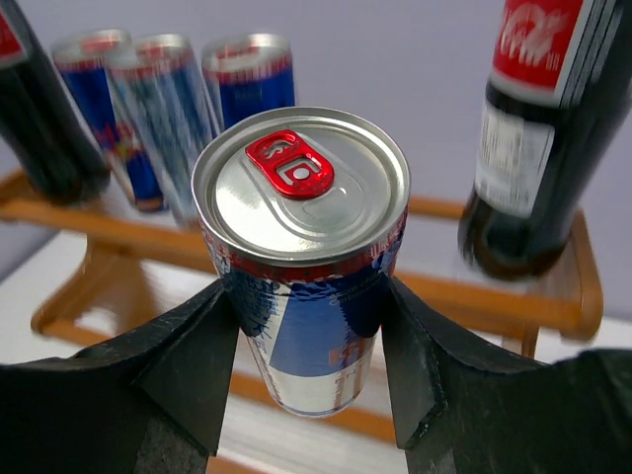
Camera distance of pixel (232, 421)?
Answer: roughly 0.477 metres
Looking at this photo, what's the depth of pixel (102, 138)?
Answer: roughly 0.284 metres
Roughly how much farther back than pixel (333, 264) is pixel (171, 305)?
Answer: roughly 0.531 metres
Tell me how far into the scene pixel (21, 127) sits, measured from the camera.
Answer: roughly 0.296 metres
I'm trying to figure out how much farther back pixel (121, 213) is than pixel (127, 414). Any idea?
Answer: roughly 0.261 metres
